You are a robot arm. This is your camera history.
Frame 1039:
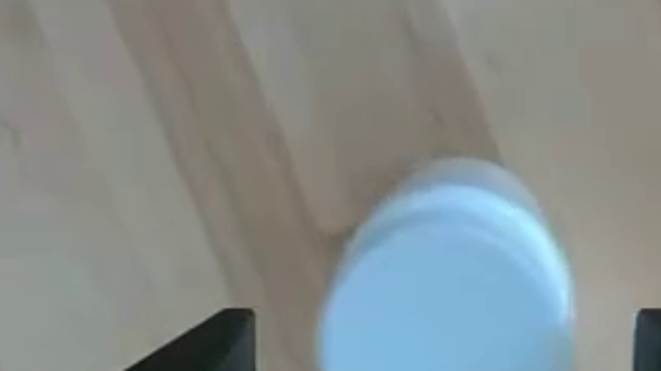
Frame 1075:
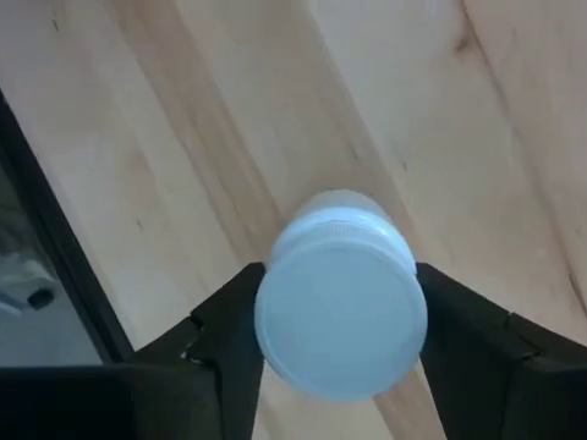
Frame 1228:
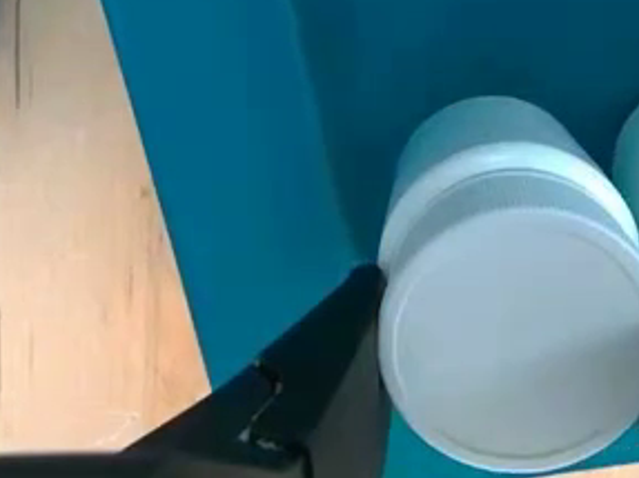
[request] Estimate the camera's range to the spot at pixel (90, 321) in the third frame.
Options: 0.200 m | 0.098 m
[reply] 0.200 m
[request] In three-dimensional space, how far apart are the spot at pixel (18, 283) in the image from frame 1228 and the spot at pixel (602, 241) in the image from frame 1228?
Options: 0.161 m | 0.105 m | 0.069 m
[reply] 0.161 m
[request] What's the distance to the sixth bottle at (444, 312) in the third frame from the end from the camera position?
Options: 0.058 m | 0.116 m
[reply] 0.116 m
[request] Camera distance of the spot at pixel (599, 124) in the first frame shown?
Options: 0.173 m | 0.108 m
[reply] 0.173 m
